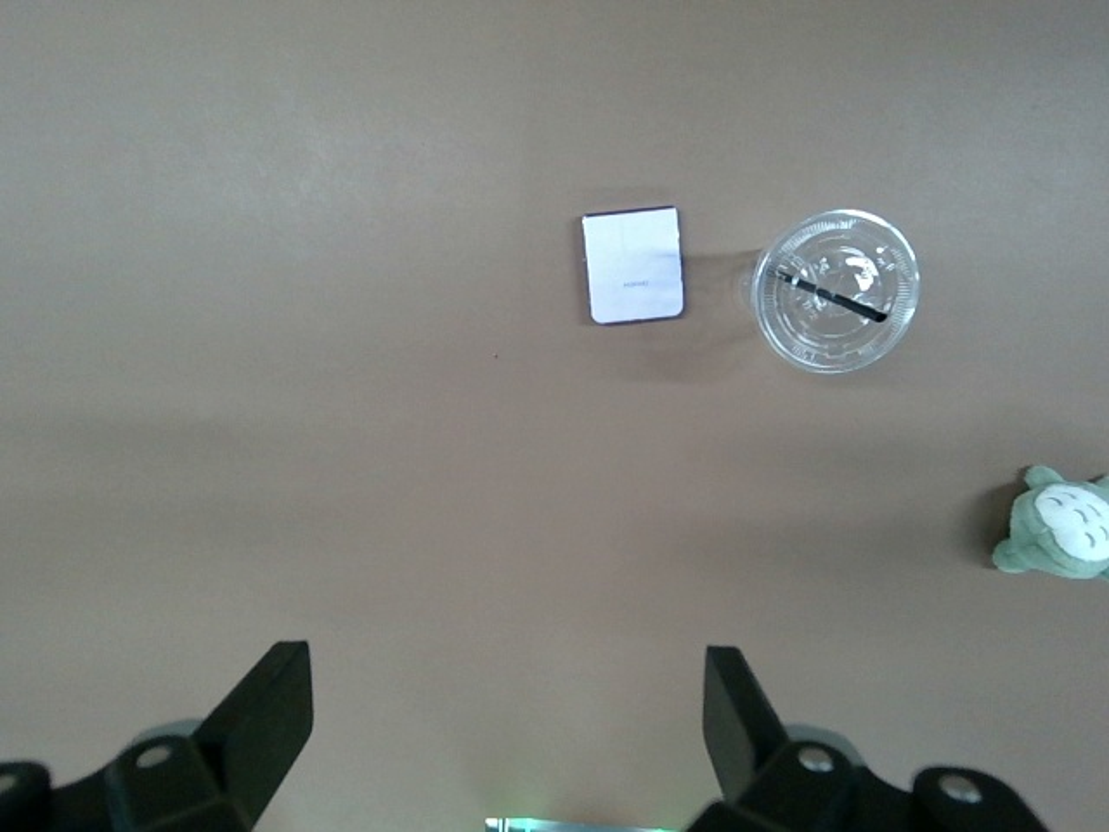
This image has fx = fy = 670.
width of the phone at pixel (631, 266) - 7.7 centimeters
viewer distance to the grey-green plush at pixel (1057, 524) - 51.0 centimeters
